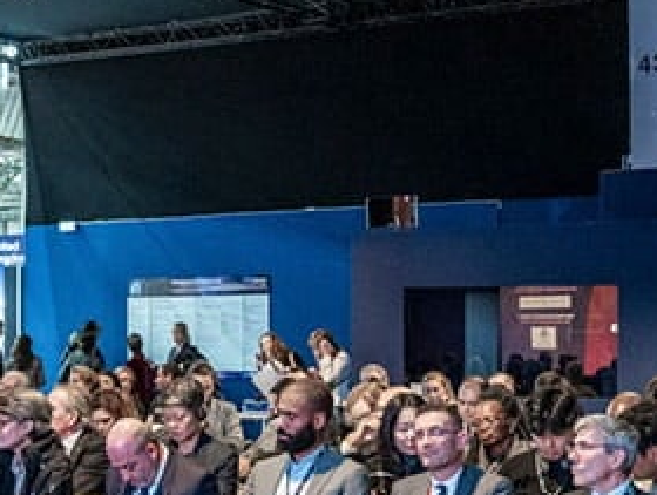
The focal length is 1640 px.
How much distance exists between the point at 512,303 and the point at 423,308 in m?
0.94

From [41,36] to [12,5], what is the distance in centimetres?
177

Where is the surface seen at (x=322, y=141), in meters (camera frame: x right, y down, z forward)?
(-0.07, -1.09, 17.13)

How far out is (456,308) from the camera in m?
14.5

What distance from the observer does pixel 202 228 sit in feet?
57.7

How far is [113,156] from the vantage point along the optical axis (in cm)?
1862

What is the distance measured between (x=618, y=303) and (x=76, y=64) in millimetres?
7992

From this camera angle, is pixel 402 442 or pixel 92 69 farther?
pixel 92 69

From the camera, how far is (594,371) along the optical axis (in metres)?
13.6

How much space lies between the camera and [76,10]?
17.1 metres

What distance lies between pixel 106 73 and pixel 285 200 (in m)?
2.84

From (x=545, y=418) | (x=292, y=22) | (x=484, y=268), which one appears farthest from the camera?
(x=292, y=22)

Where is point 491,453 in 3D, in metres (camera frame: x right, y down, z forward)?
(0.68, 0.86, 6.84)

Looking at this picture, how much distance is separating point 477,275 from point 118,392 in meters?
6.44

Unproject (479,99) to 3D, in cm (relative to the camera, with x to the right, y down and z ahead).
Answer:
(146, -142, 1626)

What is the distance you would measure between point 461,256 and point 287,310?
3.20 metres

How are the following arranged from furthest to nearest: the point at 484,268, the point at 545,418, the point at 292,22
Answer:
the point at 292,22, the point at 484,268, the point at 545,418

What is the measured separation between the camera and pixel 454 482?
5.56 meters

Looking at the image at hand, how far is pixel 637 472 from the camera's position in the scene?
18.3ft

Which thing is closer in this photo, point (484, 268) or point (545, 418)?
point (545, 418)

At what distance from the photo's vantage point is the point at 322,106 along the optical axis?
1716 centimetres

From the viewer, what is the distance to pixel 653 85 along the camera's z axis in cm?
1309

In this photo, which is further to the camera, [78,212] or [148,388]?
[78,212]
